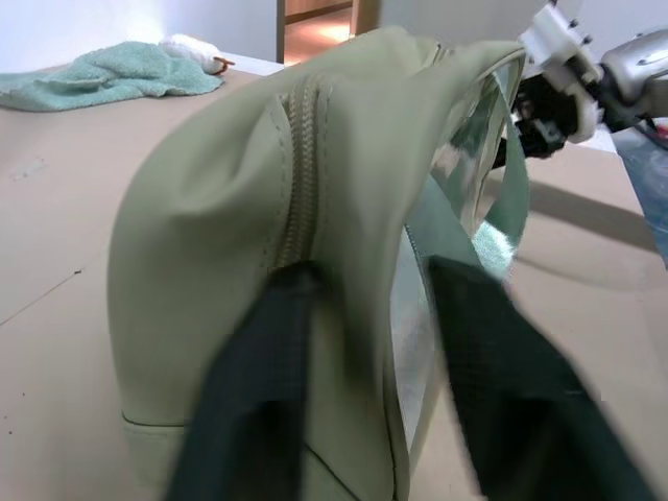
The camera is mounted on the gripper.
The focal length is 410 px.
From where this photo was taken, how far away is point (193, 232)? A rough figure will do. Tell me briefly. 0.09 m from the camera.
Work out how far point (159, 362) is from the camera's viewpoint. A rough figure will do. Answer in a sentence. It's roughly 0.10 m from the lens.
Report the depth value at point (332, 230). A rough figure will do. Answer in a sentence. It's about 0.09 m away.
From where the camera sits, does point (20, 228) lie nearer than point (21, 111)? Yes.
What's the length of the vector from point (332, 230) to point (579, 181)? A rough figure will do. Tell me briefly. 0.46 m
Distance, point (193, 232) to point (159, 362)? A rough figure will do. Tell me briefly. About 0.03 m, straight-line.
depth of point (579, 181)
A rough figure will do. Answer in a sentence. It's about 0.45 m away.
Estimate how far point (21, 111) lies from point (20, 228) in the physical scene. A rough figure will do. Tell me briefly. Around 0.25 m.
